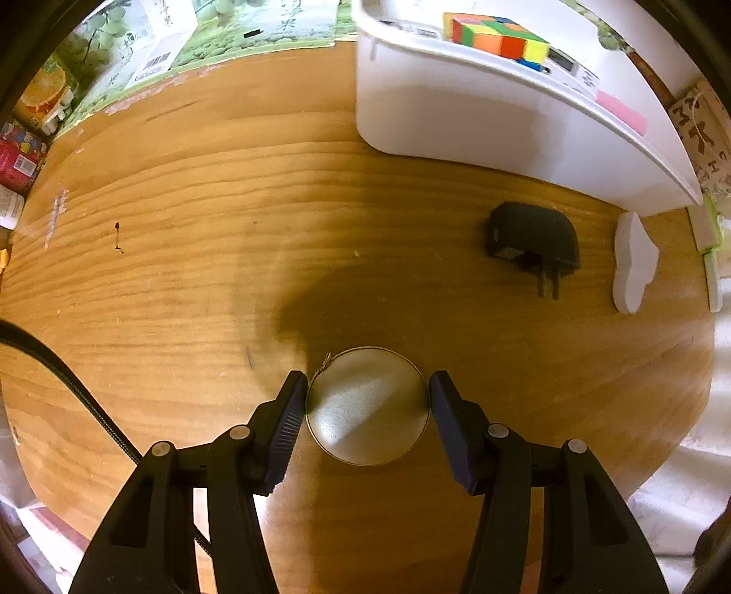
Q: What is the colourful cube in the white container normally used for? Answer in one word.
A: Puzzle
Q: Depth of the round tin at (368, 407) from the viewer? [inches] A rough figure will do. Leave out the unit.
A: 4
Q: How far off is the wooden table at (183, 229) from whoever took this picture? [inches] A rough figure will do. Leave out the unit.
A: 5
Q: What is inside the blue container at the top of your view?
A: The container is white, not blue.
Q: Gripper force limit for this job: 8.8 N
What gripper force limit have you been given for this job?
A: 8.8 N
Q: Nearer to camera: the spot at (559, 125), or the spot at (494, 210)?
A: spot at (559, 125)
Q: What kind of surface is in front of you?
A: It is a wooden tabletop with visible grain.
